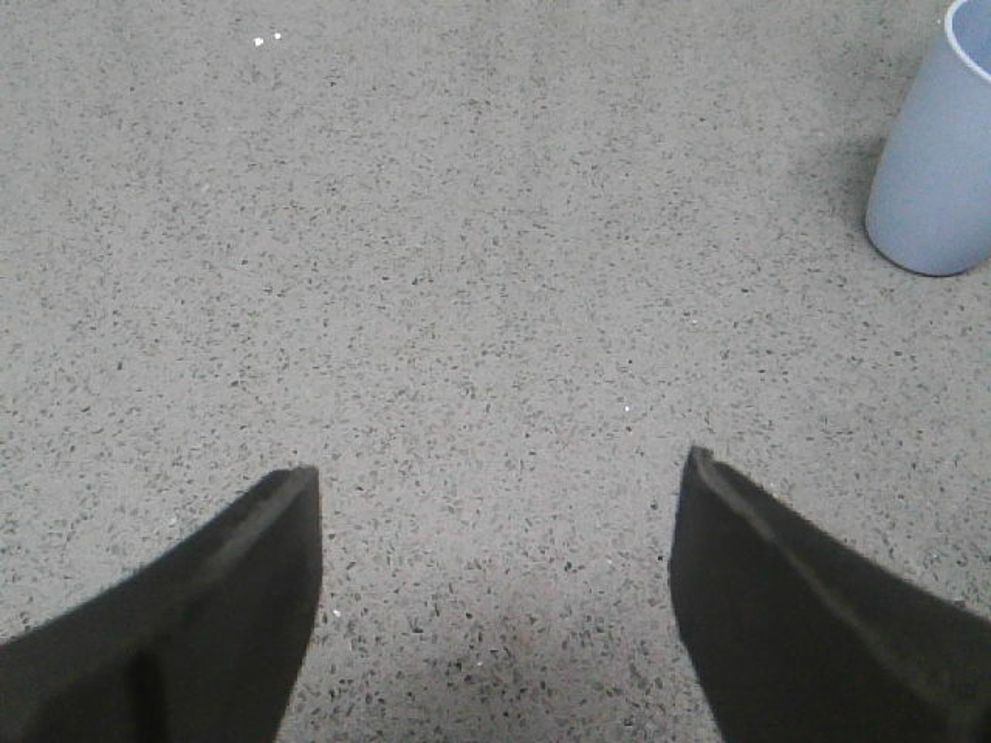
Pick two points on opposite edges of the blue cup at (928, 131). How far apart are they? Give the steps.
True size ≈ 10.0 cm
Edges: (928, 51), (928, 273)
Apparent size = 273 - 51 = 222 px
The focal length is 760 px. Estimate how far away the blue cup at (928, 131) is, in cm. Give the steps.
Distance from the camera = focal length × true size / apparent size = 760 × 10.0 / 222 = 34.2 cm
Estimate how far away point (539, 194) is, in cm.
37.9
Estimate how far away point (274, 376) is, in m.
0.31
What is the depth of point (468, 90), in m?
0.42
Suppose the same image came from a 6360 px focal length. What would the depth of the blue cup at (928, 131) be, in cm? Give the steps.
Distance from the camera = focal length × true size / apparent size = 6360 × 10.0 / 222 = 286.5 cm
